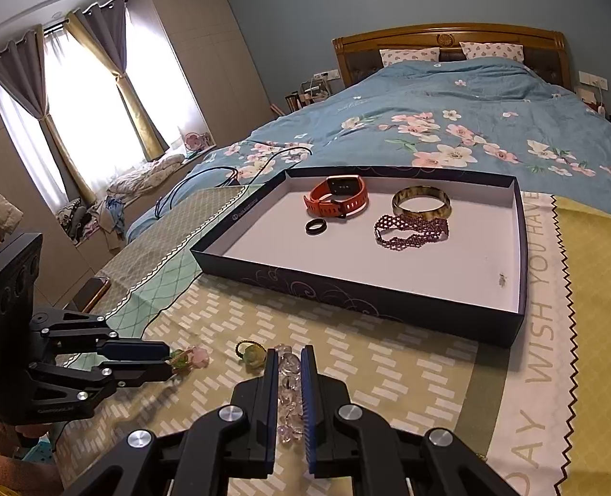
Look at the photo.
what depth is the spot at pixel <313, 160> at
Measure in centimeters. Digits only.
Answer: 64.2
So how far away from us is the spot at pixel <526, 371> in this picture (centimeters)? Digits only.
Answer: 12.7
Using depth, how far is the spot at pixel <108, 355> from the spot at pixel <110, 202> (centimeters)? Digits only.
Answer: 214.1
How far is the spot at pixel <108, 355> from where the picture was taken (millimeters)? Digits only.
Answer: 178
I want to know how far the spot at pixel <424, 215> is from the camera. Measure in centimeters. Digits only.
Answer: 26.2
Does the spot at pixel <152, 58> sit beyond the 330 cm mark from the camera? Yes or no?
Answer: No.
